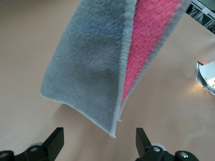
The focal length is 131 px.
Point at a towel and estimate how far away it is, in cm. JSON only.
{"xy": [101, 63], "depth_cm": 12.1}
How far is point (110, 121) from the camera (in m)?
0.16
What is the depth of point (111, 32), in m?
0.10
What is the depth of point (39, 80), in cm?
37.6
